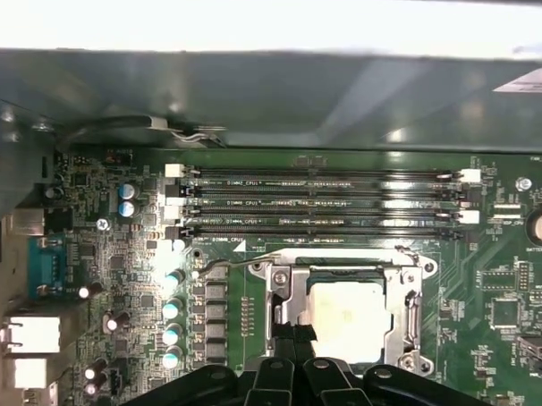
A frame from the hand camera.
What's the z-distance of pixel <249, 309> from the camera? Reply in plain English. 0.194 m.
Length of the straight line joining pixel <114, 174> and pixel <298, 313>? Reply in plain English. It comes to 0.123 m.
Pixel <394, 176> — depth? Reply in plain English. Roughly 0.192 m from the viewpoint.
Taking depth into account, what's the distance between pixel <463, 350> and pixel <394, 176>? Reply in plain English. Roughly 0.107 m in a straight line.
